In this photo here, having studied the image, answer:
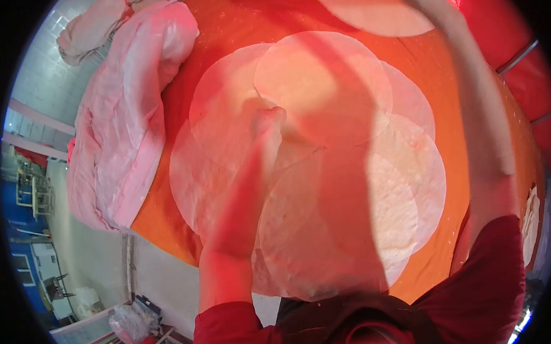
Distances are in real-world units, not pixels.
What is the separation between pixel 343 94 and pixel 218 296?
473mm

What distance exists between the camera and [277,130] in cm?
31.0

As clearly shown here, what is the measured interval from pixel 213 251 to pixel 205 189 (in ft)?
0.721

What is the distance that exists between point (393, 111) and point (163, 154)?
2.010 ft

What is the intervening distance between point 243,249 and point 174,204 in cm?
26.9

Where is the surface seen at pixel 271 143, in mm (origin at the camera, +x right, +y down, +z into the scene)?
(-7, -46, 297)

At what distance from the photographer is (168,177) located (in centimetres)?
41.9

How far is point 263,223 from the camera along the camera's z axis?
0.387m

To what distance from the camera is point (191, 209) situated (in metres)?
0.403

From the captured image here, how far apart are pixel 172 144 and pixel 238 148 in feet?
0.610

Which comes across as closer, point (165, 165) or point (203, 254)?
point (203, 254)

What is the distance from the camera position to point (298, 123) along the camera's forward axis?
0.412 meters

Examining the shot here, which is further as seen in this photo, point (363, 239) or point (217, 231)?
point (363, 239)

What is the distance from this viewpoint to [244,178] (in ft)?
0.862

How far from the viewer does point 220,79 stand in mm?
450

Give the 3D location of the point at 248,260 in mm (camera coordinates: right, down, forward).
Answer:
(-40, 128, 245)

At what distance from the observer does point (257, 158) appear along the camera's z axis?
28.1cm

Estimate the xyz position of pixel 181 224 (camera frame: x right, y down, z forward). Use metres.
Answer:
(-0.229, 0.127, 0.396)

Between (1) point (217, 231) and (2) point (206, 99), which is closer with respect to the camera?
(1) point (217, 231)

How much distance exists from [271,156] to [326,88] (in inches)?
9.90

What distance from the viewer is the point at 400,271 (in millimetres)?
334
